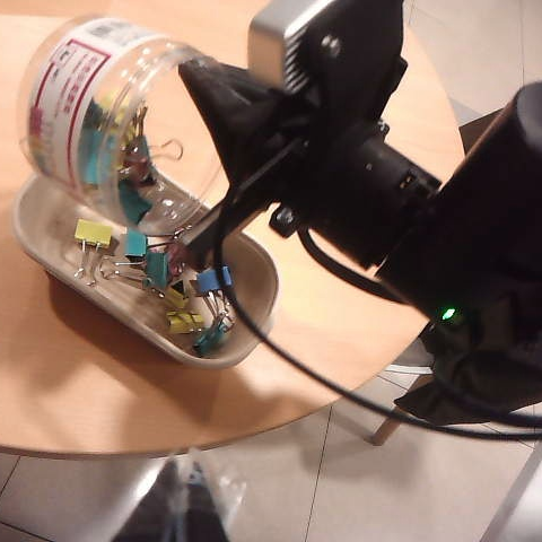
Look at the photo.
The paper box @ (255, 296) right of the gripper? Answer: yes
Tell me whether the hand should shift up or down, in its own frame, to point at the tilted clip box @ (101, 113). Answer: up
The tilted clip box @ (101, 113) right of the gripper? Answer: no
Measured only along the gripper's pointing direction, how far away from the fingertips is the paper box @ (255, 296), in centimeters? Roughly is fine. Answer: 26 centimeters
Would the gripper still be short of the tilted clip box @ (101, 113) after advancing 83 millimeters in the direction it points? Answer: yes
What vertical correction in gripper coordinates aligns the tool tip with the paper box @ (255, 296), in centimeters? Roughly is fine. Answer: down 12 centimeters
